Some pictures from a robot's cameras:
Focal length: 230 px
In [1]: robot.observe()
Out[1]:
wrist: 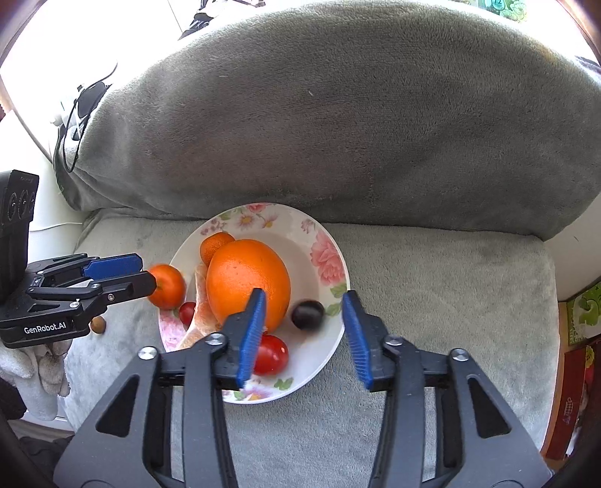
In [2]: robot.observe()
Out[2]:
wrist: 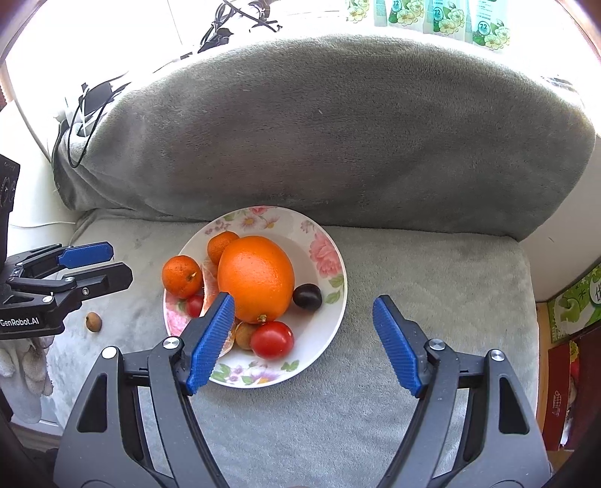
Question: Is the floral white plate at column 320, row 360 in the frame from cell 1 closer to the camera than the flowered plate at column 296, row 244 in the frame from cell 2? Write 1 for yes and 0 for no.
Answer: 1

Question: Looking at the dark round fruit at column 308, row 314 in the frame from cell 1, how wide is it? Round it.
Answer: 1 in

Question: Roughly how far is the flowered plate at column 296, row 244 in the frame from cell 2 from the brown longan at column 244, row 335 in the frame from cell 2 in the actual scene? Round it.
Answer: 4 in

